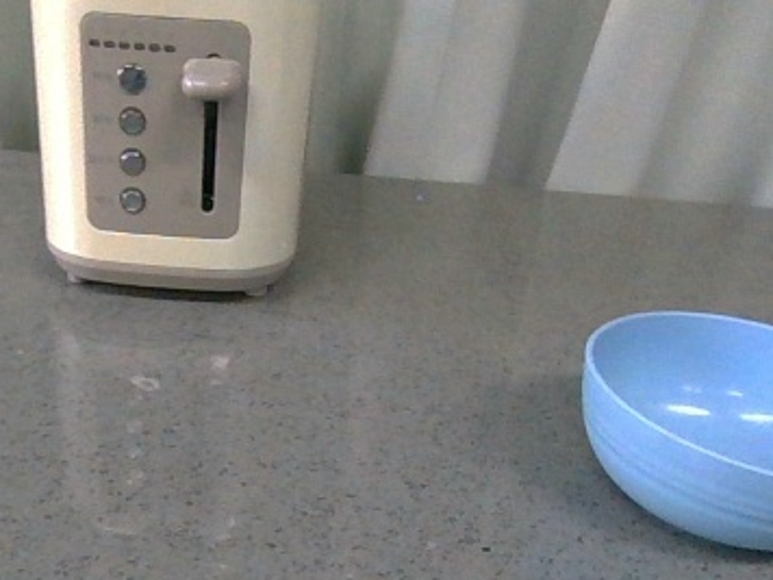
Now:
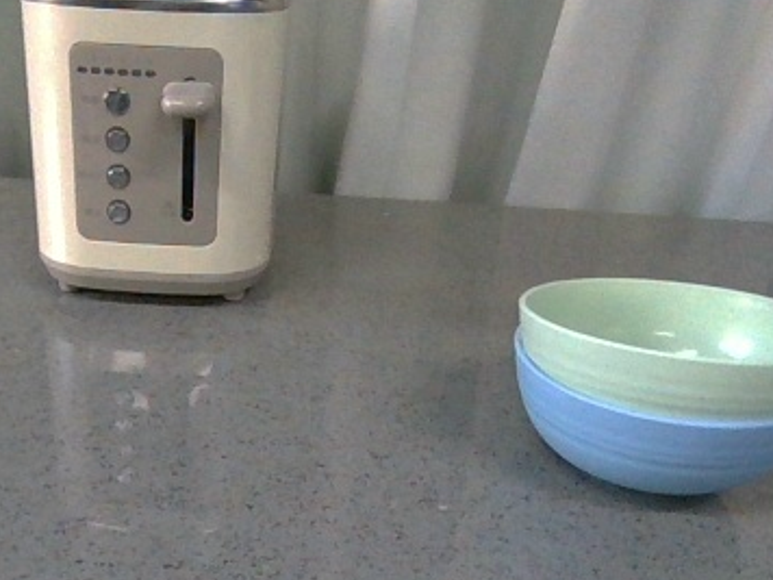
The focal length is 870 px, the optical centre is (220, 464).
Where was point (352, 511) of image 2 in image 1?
[386, 553]
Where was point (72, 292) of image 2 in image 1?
[81, 284]
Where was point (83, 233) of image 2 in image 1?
[94, 223]
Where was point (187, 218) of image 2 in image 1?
[207, 208]
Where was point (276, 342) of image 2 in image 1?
[301, 345]
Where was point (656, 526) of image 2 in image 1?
[724, 577]
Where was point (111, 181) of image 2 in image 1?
[125, 166]
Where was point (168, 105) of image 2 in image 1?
[189, 85]
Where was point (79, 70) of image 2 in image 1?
[91, 43]
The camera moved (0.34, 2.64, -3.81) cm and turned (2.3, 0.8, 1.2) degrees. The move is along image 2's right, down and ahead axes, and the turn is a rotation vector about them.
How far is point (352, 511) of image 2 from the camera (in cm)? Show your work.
Same point in image 1: (386, 553)
Lens distortion: small
With the camera's turn undone = (386, 553) rotated by (-2.3, -0.8, -1.2) degrees = (376, 585)
Disparity in y = 585 - 511 = 74 px
Pixels from centre = 585 - 464 = 121 px
Depth = (focal length * move down - pixels from centre * move ahead) / disparity = (870 * 2.64 - 121 * (-3.81)) / 74 = (2296.8 - (-461.01)) / 74 = 2757.81 / 74 = 37.3 cm
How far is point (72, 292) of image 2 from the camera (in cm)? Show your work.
Same point in image 1: (81, 284)
Lens distortion: small
With the camera's turn undone = (81, 284) rotated by (-2.3, -0.8, -1.2) degrees = (66, 323)
Disparity in y = 323 - 292 = 31 px
Pixels from centre = 323 - 464 = -141 px
Depth = (focal length * move down - pixels from centre * move ahead) / disparity = (870 * 2.64 - (-141) * (-3.81)) / 31 = (2296.8 - 537.21) / 31 = 1759.59 / 31 = 56.8 cm
